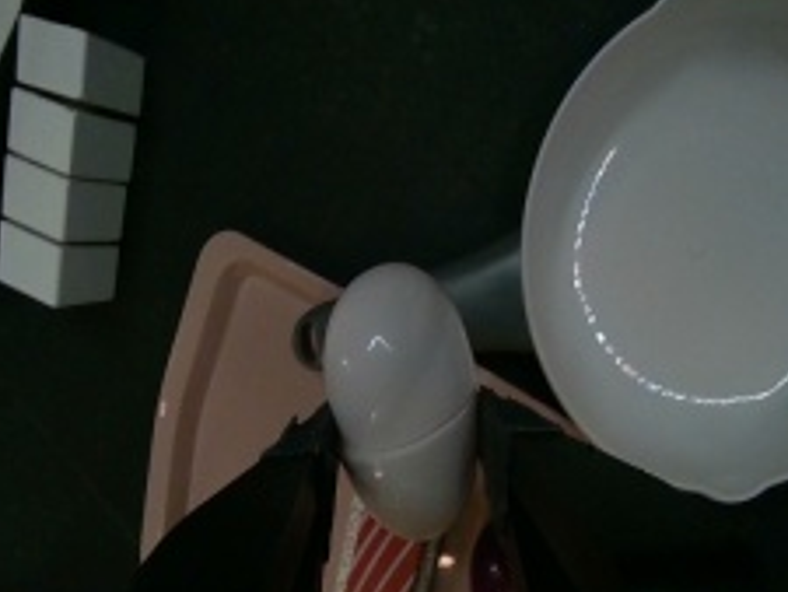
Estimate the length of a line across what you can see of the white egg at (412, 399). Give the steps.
Actual size ≈ 3.4 cm
Opposite edges: (336, 419), (479, 383)
Size in pixels = √((479 − 336)² + (419 − 383)²) = 147 px
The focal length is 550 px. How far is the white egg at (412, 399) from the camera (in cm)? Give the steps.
Distance = focal length × actual size ÷ size in pixels = 550 × 3.4 ÷ 147 = 12.7 cm
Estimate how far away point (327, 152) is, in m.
0.22
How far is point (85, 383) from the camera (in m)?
0.27
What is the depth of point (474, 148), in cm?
20.2
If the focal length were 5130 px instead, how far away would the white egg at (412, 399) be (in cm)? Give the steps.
Distance = focal length × actual size ÷ size in pixels = 5130 × 3.4 ÷ 147 = 118.7 cm
